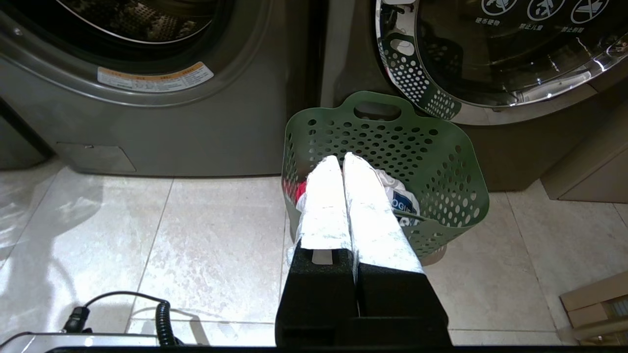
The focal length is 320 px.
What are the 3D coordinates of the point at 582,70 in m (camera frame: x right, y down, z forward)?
(0.516, -0.206, 0.618)

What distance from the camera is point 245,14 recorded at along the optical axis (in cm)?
58.6

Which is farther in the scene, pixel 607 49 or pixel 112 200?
pixel 112 200

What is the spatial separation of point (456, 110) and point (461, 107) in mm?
12

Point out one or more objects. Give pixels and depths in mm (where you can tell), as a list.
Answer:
- basket (431, 162): 790 mm
- laundry (399, 193)
- black coiled cable (162, 318)

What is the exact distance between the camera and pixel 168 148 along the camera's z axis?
0.820 m

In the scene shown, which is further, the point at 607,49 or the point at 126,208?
the point at 126,208

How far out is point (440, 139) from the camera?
2.403 feet

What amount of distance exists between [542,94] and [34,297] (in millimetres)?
1198

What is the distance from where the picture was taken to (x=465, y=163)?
26.81 inches

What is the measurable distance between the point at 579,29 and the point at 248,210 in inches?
31.81

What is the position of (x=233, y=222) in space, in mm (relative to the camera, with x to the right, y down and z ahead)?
(-225, 124, 870)

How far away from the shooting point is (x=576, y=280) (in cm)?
84.2

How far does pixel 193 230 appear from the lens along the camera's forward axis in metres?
0.847

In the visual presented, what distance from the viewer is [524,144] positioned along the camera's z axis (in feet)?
2.587

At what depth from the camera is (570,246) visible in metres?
0.893

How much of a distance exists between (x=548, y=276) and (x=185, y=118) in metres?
1.007
